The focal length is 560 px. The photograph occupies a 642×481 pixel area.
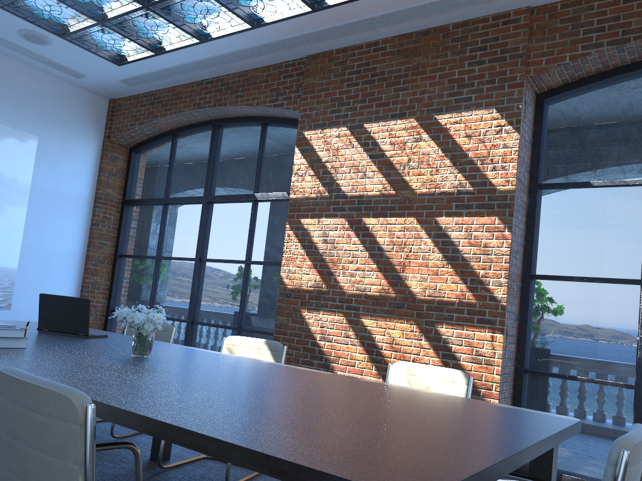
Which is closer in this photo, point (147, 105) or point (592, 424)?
point (592, 424)

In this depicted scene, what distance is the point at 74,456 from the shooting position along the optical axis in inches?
51.9

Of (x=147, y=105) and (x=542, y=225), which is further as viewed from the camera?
(x=147, y=105)

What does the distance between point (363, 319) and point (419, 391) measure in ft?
7.71

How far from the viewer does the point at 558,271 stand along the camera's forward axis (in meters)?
4.83

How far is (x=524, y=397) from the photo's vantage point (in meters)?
4.85

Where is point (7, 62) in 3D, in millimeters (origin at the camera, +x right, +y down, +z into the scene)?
(-4030, -2580, 7148)

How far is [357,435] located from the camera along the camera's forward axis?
1.70 meters

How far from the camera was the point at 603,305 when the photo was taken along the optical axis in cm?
460

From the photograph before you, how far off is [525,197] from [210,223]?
412 cm

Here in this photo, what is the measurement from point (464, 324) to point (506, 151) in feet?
4.99

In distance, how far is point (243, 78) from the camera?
678 cm

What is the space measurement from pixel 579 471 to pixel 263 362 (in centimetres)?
285

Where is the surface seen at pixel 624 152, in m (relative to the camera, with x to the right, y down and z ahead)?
(2.54, -0.93, 4.66)

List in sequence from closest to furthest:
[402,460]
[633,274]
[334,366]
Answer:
1. [402,460]
2. [633,274]
3. [334,366]

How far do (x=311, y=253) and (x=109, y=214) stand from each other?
4.02 meters

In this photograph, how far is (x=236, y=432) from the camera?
156 centimetres

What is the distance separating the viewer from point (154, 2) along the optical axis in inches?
215

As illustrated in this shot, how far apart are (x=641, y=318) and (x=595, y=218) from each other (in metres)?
1.28

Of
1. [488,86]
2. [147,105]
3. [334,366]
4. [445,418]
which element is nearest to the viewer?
[445,418]

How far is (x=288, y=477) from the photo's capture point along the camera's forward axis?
52.1 inches

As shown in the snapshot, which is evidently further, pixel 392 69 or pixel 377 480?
pixel 392 69

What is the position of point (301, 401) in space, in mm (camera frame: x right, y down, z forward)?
(-79, 555, 2213)
